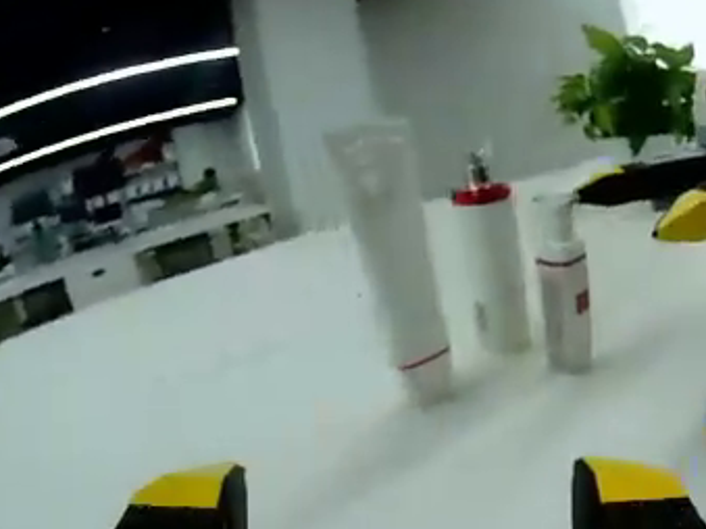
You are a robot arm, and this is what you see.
Would a gripper entering from the right border of the photo reach the small bottle at column 563, row 269 sooner than one entering from the left border? yes
With x counting up from the image's left edge, would assigning the white tube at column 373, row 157's x to the small bottle at column 563, row 269 by mistake give an x that is too small or too large? too small
